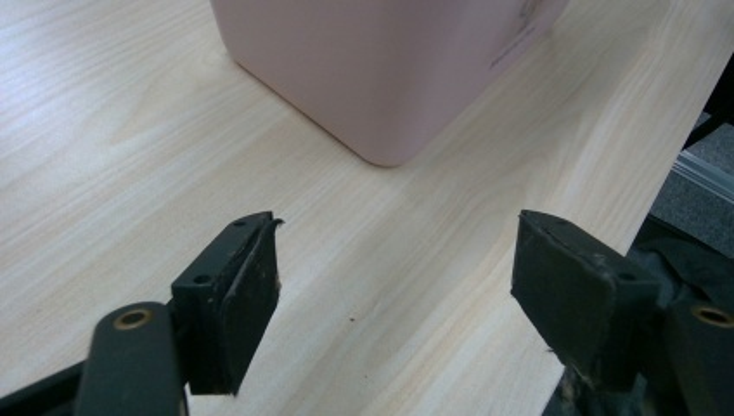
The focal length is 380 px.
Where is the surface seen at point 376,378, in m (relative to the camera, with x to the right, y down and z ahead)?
(0.004, 0.070, 0.155)

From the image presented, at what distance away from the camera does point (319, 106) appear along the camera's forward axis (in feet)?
0.655

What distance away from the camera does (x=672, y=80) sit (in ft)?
0.881

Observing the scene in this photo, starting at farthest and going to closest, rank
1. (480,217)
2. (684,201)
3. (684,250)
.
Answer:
(684,201)
(684,250)
(480,217)

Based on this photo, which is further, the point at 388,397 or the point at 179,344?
the point at 388,397

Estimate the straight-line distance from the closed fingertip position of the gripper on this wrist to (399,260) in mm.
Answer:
71

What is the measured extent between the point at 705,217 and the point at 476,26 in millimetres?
1311

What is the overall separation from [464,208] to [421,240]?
0.031m

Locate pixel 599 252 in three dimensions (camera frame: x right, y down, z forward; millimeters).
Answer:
(48, 9, 77)

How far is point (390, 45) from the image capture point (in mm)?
142

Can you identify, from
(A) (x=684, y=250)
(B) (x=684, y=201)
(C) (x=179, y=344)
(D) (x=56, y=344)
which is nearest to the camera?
(C) (x=179, y=344)

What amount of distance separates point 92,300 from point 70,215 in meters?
0.047

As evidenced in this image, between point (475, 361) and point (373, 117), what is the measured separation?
11.8 cm

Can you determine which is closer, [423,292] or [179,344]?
[179,344]

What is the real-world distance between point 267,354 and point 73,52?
223mm

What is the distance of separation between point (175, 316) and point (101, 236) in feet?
0.457

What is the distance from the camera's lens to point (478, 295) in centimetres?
17.7

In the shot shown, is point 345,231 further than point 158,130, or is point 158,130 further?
point 158,130

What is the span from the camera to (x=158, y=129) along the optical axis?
0.208 meters

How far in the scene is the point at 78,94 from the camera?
215mm

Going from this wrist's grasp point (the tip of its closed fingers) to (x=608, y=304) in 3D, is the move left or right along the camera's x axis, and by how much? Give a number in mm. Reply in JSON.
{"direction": "right", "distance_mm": 34}

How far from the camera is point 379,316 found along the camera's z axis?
0.551 feet

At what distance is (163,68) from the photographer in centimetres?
23.0

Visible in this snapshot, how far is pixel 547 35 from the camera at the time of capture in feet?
0.925

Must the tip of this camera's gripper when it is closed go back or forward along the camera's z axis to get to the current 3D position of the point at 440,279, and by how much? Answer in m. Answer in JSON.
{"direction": "forward", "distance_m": 0.065}

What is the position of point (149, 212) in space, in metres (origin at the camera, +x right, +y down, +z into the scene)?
(-0.106, 0.002, 0.182)

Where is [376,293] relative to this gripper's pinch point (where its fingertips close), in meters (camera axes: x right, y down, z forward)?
(-0.005, 0.032, 0.059)
